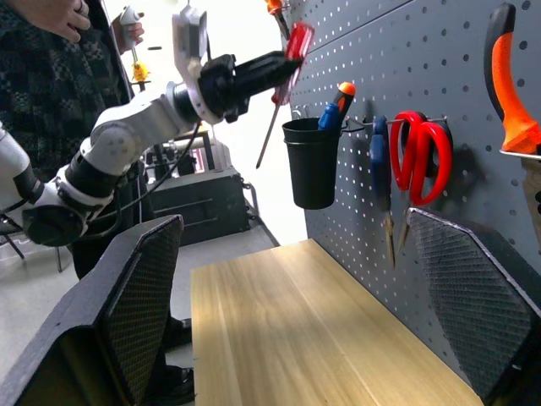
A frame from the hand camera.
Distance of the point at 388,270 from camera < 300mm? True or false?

false

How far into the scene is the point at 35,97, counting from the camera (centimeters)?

71.4cm

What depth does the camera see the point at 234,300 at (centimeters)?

58.4cm

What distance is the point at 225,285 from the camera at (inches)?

25.4in

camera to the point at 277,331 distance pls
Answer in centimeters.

48.5cm

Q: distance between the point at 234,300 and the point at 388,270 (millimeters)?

265mm

